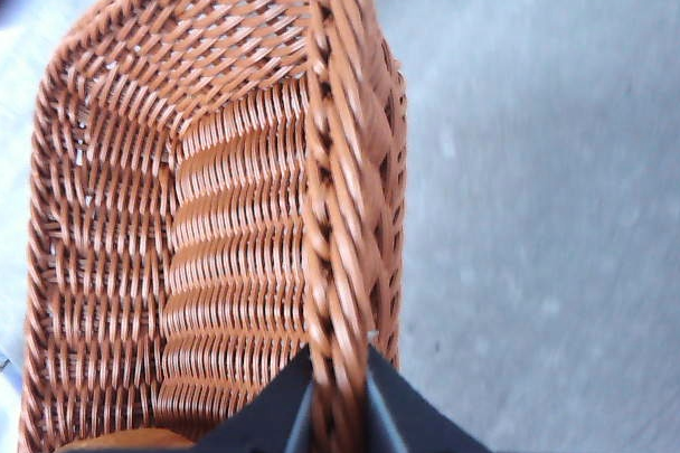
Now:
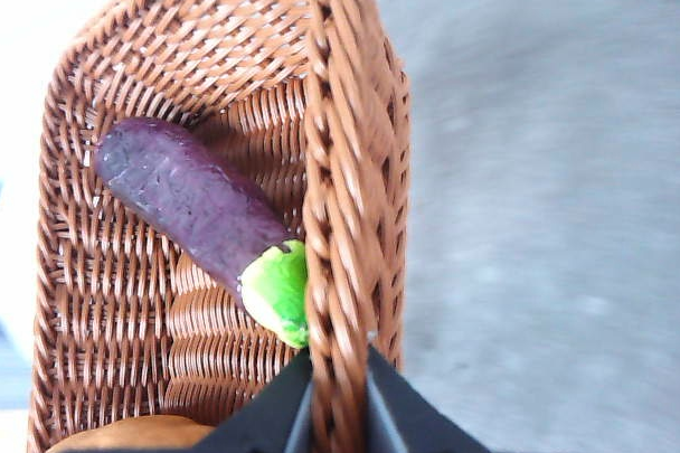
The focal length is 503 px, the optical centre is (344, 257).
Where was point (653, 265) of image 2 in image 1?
[598, 279]
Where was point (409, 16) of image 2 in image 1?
[415, 52]
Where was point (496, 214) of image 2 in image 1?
[477, 226]
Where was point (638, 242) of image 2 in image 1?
[588, 260]
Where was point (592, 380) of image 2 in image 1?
[544, 365]
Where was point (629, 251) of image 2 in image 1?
[581, 266]
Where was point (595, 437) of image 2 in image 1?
[543, 410]
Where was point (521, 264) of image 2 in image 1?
[495, 269]
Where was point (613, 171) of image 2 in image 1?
[574, 203]
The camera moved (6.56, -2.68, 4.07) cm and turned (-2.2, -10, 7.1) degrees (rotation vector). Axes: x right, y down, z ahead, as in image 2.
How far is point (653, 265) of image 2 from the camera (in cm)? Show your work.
Match in image 1: (598, 279)
Lens distortion: small
With the camera's turn undone = (598, 279) rotated by (2.2, 10, -7.1) degrees = (720, 220)
Shift in x = 720 - 653 = 67 px
Pixels from centre = 720 - 344 = 376 px
Depth = (focal length * move right - pixels from centre * move ahead) / shift = (503 * 6.56 - 376 * 4.07) / 67 = (3299.68 - 1530.32) / 67 = 1769.36 / 67 = 26.4 cm
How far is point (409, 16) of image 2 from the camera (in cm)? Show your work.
Match in image 1: (415, 52)
Lens distortion: small
With the camera's turn undone = (415, 52) rotated by (2.2, 10, -7.1) degrees = (480, 8)
Shift in x = 480 - 409 = 71 px
Pixels from centre = 480 - 344 = 136 px
Depth = (focal length * move right - pixels from centre * move ahead) / shift = (503 * 6.56 - 136 * 4.07) / 71 = (3299.68 - 553.52) / 71 = 2746.16 / 71 = 38.7 cm
